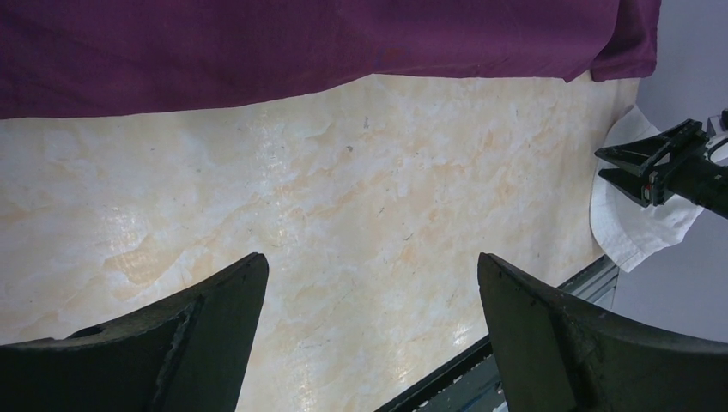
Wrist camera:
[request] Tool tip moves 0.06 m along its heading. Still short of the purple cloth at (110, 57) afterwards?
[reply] Yes
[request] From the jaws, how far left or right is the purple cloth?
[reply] 0.122 m left
